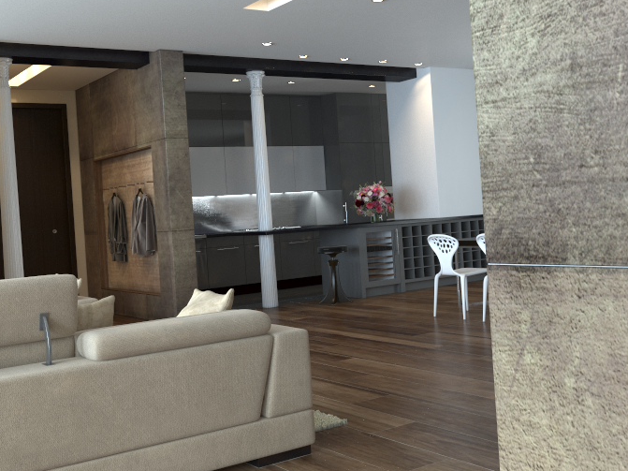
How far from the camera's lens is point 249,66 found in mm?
9960

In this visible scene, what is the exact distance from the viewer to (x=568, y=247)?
1.54 meters

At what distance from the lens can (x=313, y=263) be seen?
503 inches

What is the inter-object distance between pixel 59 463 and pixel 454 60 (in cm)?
857

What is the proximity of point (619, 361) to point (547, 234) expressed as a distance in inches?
10.8

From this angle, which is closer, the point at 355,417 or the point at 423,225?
the point at 355,417

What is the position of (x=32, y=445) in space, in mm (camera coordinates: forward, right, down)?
(3250, -1063, 792)

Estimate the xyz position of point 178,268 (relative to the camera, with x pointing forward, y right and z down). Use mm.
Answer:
(9134, -1466, 352)

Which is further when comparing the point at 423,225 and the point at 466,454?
the point at 423,225

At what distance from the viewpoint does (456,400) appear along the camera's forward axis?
15.6 feet

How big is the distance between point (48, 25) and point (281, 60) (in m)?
3.21

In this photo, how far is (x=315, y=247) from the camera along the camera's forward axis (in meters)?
12.8

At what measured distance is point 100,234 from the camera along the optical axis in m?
11.1

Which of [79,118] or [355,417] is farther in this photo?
[79,118]

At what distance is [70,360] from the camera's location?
11.4 feet

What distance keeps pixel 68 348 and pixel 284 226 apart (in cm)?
944

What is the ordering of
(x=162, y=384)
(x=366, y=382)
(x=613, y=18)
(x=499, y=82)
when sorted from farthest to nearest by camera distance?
1. (x=366, y=382)
2. (x=162, y=384)
3. (x=499, y=82)
4. (x=613, y=18)

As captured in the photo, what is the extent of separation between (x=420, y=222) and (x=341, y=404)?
250 inches

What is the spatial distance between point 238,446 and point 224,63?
6.78m

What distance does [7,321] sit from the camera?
3.38 meters

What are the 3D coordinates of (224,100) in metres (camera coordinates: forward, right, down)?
(12.45, -1.34, -2.02)

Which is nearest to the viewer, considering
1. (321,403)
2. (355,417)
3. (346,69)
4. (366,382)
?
(355,417)

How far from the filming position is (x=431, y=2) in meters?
7.56
